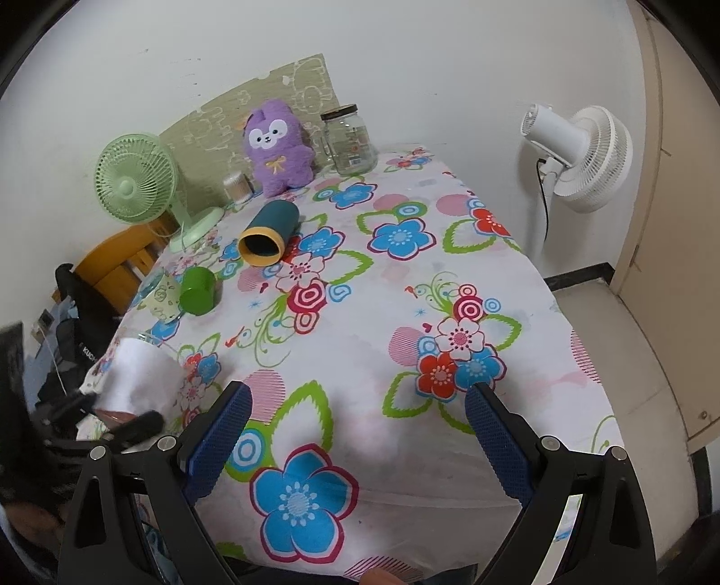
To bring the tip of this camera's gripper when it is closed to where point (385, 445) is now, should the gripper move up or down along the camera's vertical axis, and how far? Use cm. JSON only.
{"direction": "down", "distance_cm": 5.8}

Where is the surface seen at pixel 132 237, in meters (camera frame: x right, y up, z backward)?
(-0.701, 0.219, -0.631)

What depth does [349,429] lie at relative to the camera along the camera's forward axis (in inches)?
7.39

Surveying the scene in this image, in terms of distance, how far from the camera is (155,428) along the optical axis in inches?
5.69

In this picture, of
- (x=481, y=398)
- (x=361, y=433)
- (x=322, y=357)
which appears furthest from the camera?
(x=322, y=357)

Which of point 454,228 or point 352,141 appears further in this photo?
point 352,141

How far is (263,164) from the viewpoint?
0.51 metres

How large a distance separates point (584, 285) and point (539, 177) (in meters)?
0.83

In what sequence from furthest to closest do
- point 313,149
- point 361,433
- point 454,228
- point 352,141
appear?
1. point 313,149
2. point 352,141
3. point 454,228
4. point 361,433

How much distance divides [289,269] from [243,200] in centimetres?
40.1

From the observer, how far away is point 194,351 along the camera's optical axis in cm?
29.6

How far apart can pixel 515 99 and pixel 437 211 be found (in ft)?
1.72

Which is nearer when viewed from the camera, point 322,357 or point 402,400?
point 402,400

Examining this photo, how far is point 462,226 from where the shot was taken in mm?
307

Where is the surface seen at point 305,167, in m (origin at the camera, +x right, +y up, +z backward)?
(-0.112, 0.299, -0.531)

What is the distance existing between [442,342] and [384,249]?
14.4 cm

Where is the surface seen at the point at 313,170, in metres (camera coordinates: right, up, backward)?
(-0.106, 0.333, -0.608)

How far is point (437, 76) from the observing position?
1.494 ft

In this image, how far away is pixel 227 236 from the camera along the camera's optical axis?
0.50 metres

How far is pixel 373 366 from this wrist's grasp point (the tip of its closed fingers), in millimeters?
90

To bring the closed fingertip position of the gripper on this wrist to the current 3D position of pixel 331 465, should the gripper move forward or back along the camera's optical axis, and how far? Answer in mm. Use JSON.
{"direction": "forward", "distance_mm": 43}

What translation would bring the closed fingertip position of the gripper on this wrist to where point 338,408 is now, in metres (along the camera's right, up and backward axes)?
(-0.016, -0.040, -0.072)

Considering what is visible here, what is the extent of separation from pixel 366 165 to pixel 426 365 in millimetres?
433

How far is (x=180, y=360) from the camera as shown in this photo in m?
0.29

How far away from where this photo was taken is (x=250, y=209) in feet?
1.82

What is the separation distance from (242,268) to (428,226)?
269 mm

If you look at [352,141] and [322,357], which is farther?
[352,141]
